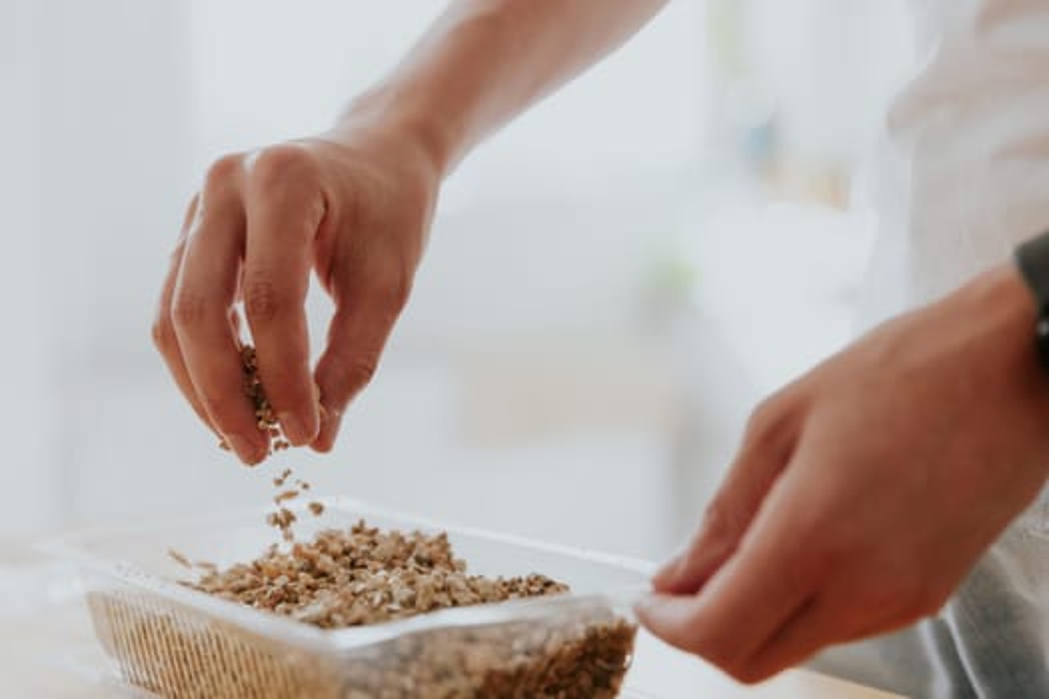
Query: Which one is deeper in the image, the seed pile at x=364, y=578 or the point at x=772, y=414?
Result: the seed pile at x=364, y=578
Query: What's the z-distance of the point at x=964, y=468 from the camera? Give it in cm. Round it.
Result: about 56 centimeters
Query: I'm wondering how far the seed pile at x=364, y=578 is from the point at x=772, y=414. Give it in cm. Round it.
Result: about 18 centimeters
Query: From this vantage point, how far off is the point at x=874, y=430? Give it in cm. Round it.
Result: about 56 centimeters
Query: Along the viewing direction, how far away is the point at x=776, y=408? Give it in cm. Round it.
Result: about 58 centimeters
